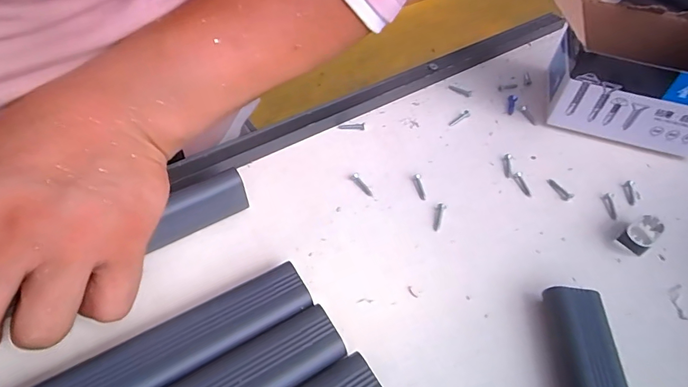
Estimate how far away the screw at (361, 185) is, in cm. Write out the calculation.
Endpoints: (351, 174), (373, 197)
True size ≈ 2.1 cm
Size in pixels = √((373 - 351)² + (197 - 174)²) = 32 px
Focal length ≈ 420 px
Depth = focal length · true size / size in pixels = 420 · 2.1 / 32 = 27.6 cm
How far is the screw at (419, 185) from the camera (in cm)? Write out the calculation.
Endpoints: (415, 174), (423, 200)
True size ≈ 1.8 cm
Size in pixels = √((423 - 415)² + (200 - 174)²) = 27 px
Depth = focal length · true size / size in pixels = 420 · 1.8 / 27 = 28.0 cm
